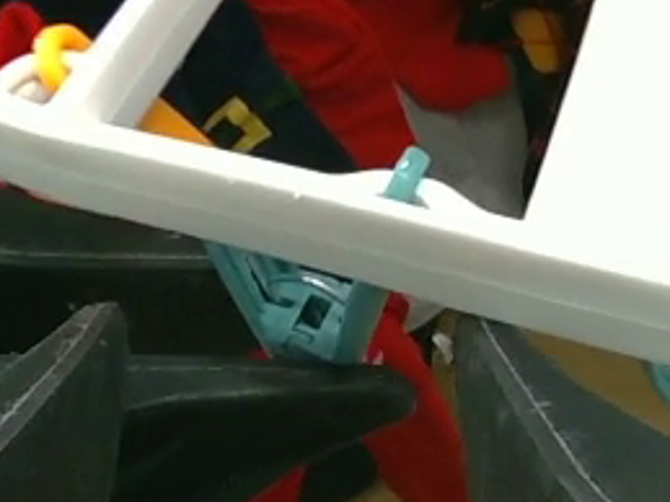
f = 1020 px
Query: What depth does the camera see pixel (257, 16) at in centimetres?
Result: Roughly 37.6 centimeters.
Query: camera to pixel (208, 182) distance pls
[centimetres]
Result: Roughly 14.3 centimeters.
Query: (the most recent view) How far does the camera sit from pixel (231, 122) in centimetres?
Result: Roughly 37.4 centimeters.
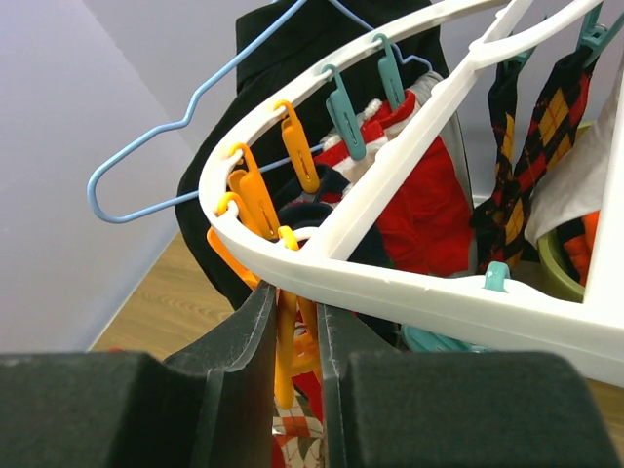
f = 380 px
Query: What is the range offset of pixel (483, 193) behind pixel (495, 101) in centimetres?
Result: Roughly 36.3 centimeters.
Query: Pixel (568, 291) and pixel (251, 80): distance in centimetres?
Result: Roughly 35.8 centimeters.
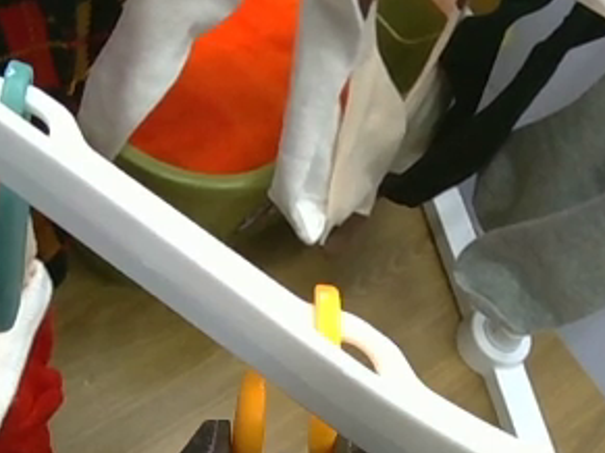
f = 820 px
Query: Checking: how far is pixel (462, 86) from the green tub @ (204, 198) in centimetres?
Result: Roughly 17.1 centimeters.
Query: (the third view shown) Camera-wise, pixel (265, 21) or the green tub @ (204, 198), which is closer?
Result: The green tub @ (204, 198).
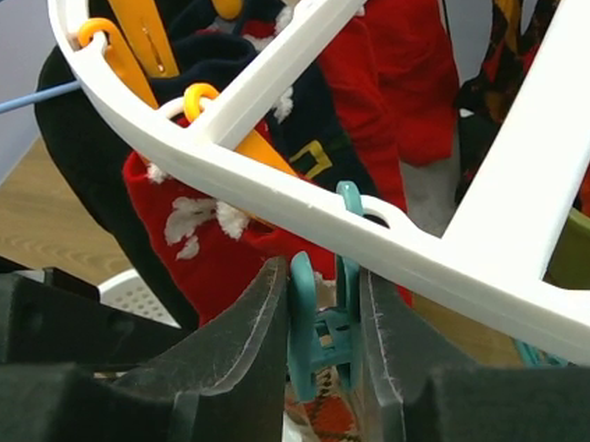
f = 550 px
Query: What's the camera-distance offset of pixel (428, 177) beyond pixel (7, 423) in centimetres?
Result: Roughly 46.3 centimeters.
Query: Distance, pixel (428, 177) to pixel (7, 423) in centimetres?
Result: Roughly 48.7 centimeters.
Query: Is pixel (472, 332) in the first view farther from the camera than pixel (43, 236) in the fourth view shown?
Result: No.
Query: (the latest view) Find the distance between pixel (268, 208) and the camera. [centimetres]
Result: Roughly 12.9 centimeters.
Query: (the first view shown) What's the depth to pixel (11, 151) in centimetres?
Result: Roughly 15.5 centimeters.
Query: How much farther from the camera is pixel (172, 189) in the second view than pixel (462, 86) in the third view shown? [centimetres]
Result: 43.3 centimeters.
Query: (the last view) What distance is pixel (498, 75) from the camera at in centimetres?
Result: Roughly 42.0 centimeters.
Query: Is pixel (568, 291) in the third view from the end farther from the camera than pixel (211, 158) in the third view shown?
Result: No.
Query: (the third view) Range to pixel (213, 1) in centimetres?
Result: Roughly 41.0 centimeters.
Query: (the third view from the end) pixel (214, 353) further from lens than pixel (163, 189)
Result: No.
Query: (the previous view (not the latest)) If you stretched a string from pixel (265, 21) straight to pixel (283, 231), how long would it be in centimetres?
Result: Roughly 16.4 centimeters.
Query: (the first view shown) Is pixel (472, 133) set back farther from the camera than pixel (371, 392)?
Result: Yes.
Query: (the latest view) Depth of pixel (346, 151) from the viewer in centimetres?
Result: Roughly 35.8 centimeters.
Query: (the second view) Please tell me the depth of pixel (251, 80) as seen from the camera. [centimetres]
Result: Roughly 28.6 centimeters.
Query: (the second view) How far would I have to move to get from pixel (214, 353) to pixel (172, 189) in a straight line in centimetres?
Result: Roughly 93.0 centimeters.
